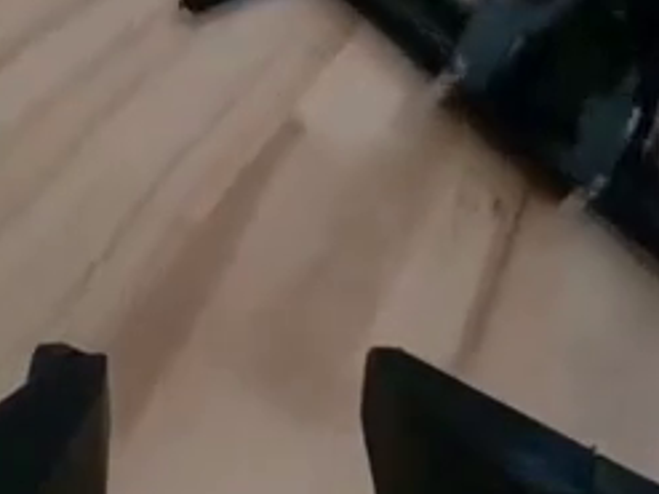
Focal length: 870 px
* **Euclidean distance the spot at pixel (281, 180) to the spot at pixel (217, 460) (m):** 0.154
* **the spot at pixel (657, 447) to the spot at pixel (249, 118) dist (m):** 0.276
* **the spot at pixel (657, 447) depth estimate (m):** 0.492
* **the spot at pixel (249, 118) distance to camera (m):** 0.445
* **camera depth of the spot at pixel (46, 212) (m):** 0.347
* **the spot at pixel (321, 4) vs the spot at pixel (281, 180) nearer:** spot at pixel (281, 180)
